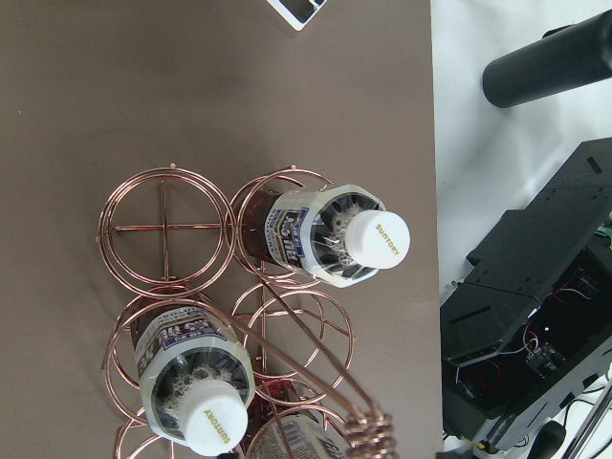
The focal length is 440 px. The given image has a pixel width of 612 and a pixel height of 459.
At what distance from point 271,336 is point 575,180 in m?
0.461

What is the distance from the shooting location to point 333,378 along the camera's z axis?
46.1cm

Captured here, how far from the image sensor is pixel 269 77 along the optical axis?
0.426m

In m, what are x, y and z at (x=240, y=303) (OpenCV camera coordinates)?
(-0.063, 0.068, 0.425)

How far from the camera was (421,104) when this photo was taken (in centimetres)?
48.2

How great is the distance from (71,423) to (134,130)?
258mm

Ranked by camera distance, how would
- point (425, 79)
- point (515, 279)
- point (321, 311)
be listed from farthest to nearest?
point (515, 279), point (425, 79), point (321, 311)

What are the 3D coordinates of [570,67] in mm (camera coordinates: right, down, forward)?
(303, -189, 509)

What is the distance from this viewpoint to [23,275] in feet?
1.193

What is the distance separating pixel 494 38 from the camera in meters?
0.633

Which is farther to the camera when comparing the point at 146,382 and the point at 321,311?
the point at 321,311

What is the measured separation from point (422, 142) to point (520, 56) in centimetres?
21.4

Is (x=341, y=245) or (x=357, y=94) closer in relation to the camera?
(x=341, y=245)

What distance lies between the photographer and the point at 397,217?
0.757 feet

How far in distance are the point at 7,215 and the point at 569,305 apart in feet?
2.059

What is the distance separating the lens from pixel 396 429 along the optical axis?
0.486 metres

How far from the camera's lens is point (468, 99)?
623 millimetres

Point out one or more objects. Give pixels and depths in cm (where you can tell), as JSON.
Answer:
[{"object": "tea bottle", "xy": [325, 234], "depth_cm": 25.4}, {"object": "coil-wrapped handle", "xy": [368, 435], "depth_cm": 19.9}, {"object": "copper wire basket", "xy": [164, 227]}]
